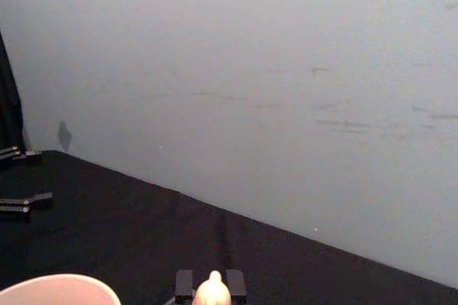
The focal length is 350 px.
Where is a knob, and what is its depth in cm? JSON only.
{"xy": [212, 301], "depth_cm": 13.6}
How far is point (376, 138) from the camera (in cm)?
37.7
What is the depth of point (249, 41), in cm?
43.9
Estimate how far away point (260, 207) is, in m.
0.515
